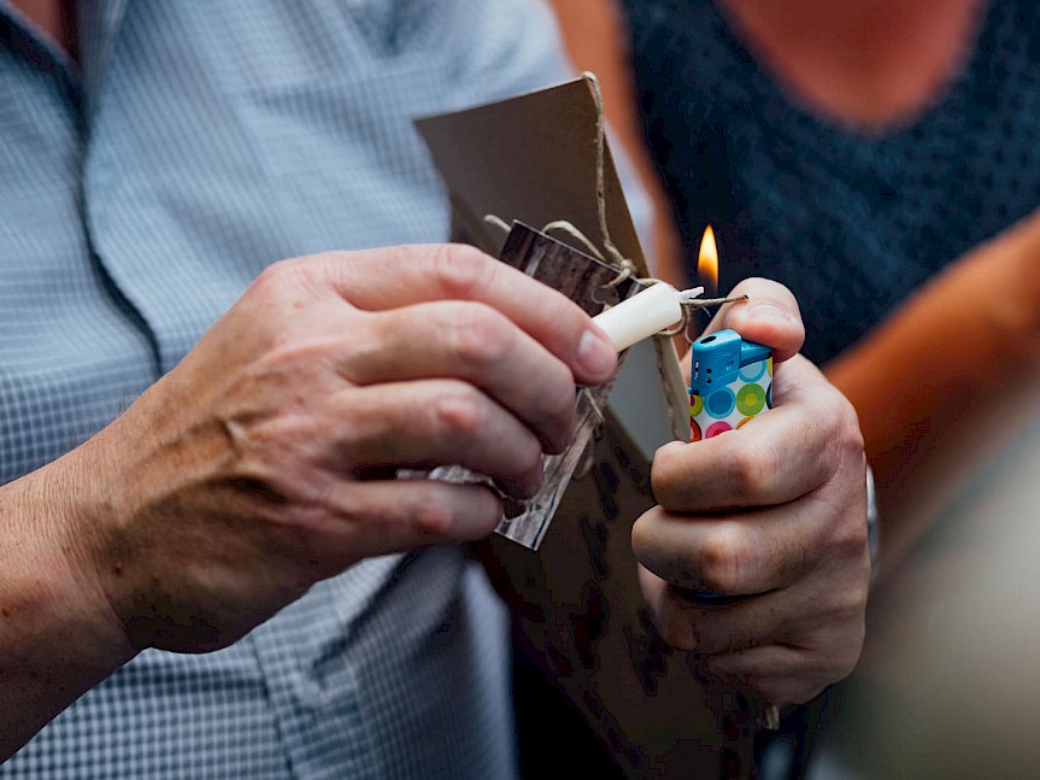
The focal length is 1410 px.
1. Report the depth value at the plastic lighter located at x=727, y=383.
37.6 cm
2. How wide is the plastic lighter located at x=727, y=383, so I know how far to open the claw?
2.3 cm
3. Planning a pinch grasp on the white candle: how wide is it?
1.1 cm
